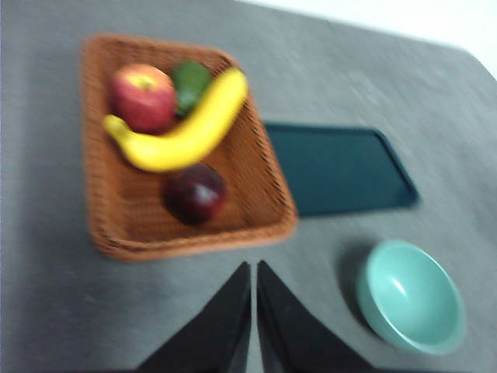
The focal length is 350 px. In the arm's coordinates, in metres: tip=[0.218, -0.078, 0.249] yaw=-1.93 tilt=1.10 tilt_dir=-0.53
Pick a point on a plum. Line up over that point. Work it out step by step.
Plum: at (195, 193)
Spot straight below the gripper: below the picture
Gap right in the picture ~ -0.009 m
Gap up in the picture ~ 0.155 m
Picture right, in the arm's axes = (cos(yaw), sin(yaw)) = (cos(-1.93), sin(-1.93)) = (-0.352, -0.936)
Picture up, in the arm's axes = (-sin(yaw), cos(yaw)) = (0.936, -0.352)
Move = gap right * picture right + gap up * picture up = -0.009 * (-0.352, -0.936) + 0.155 * (0.936, -0.352) = (0.148, -0.046) m
Target = tip + move = (0.218, -0.078) + (0.148, -0.046) = (0.366, -0.124) m
Length of the move = sqrt(0.148**2 + (-0.046)**2) = 0.155 m
Lined up before moving (within 0.02 m)? 0.155 >= 0.02, so no
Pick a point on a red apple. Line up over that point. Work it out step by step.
Red apple: at (144, 96)
Spot straight below the gripper: below the picture
Gap right in the picture ~ -0.077 m
Gap up in the picture ~ 0.251 m
Picture right, in the arm's axes = (cos(yaw), sin(yaw)) = (cos(-1.93), sin(-1.93)) = (-0.352, -0.936)
Picture up, in the arm's axes = (-sin(yaw), cos(yaw)) = (0.936, -0.352)
Move = gap right * picture right + gap up * picture up = -0.077 * (-0.352, -0.936) + 0.251 * (0.936, -0.352) = (0.262, -0.016) m
Target = tip + move = (0.218, -0.078) + (0.262, -0.016) = (0.480, -0.094) m
Length of the move = sqrt(0.262**2 + (-0.016)**2) = 0.262 m
Lined up before moving (within 0.02 m)? 0.262 >= 0.02, so no
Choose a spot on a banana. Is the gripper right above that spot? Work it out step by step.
Banana: at (187, 128)
Spot straight below the gripper: below the picture
Gap right in the picture ~ -0.027 m
Gap up in the picture ~ 0.248 m
Picture right, in the arm's axes = (cos(yaw), sin(yaw)) = (cos(-1.93), sin(-1.93)) = (-0.352, -0.936)
Picture up, in the arm's axes = (-sin(yaw), cos(yaw)) = (0.936, -0.352)
Move = gap right * picture right + gap up * picture up = -0.027 * (-0.352, -0.936) + 0.248 * (0.936, -0.352) = (0.242, -0.062) m
Target = tip + move = (0.218, -0.078) + (0.242, -0.062) = (0.460, -0.140) m
Length of the move = sqrt(0.242**2 + (-0.062)**2) = 0.250 m
Lined up (within 0.02 m)? 0.250 >= 0.02, so no
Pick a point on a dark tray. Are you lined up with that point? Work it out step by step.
Dark tray: at (334, 170)
Spot straight below the gripper: below the picture
Gap right in the picture ~ 0.195 m
Gap up in the picture ~ 0.302 m
Picture right, in the arm's axes = (cos(yaw), sin(yaw)) = (cos(-1.93), sin(-1.93)) = (-0.352, -0.936)
Picture up, in the arm's axes = (-sin(yaw), cos(yaw)) = (0.936, -0.352)
Move = gap right * picture right + gap up * picture up = 0.195 * (-0.352, -0.936) + 0.302 * (0.936, -0.352) = (0.214, -0.289) m
Target = tip + move = (0.218, -0.078) + (0.214, -0.289) = (0.432, -0.367) m
Length of the move = sqrt(0.214**2 + (-0.289)**2) = 0.360 m
Lined up (within 0.02 m)? 0.360 >= 0.02, so no
